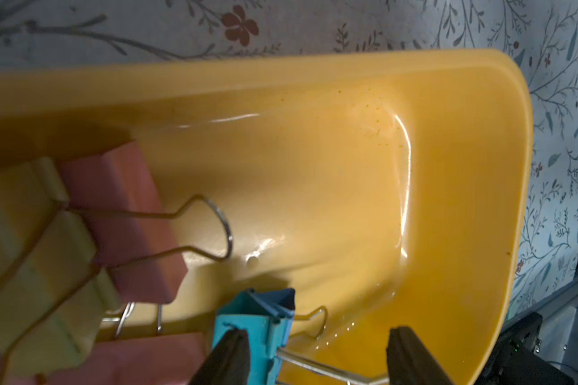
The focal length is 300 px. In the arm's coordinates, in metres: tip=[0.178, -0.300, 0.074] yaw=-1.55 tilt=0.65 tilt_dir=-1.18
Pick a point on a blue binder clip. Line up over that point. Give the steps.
Blue binder clip: at (259, 313)
Going straight down, the gripper lands at: (243, 262)
Offset right in the picture ≈ -0.002 m
Offset up in the picture ≈ -0.012 m
Picture right, in the arm's axes = (cos(yaw), sin(yaw)) = (cos(-1.55), sin(-1.55)) = (0.021, -1.000)
Picture up, in the arm's axes = (-sin(yaw), cos(yaw)) = (1.000, 0.021)
Move = offset right × picture right + offset up × picture up = -0.002 × (0.021, -1.000) + (-0.012) × (1.000, 0.021) = (-0.012, 0.002) m
New position = tip + move = (0.178, -0.300) + (-0.012, 0.002) = (0.166, -0.298) m
Length of the move = √((-0.012)² + 0.002²) = 0.012 m
Already lined up (within 0.02 m)? 0.012 < 0.02, so yes
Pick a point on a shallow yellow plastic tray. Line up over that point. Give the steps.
Shallow yellow plastic tray: at (361, 160)
Going straight down, the gripper lands at: (243, 262)
Offset right in the picture ≈ 0.070 m
Offset up in the picture ≈ 0.038 m
Picture right, in the arm's axes = (cos(yaw), sin(yaw)) = (cos(-1.55), sin(-1.55)) = (0.021, -1.000)
Picture up, in the arm's axes = (-sin(yaw), cos(yaw)) = (1.000, 0.021)
Move = offset right × picture right + offset up × picture up = 0.070 × (0.021, -1.000) + 0.038 × (1.000, 0.021) = (0.039, -0.069) m
New position = tip + move = (0.178, -0.300) + (0.039, -0.069) = (0.217, -0.369) m
Length of the move = √(0.039² + (-0.069)²) = 0.079 m
Already lined up (within 0.02 m)? 0.079 ≥ 0.02, so no
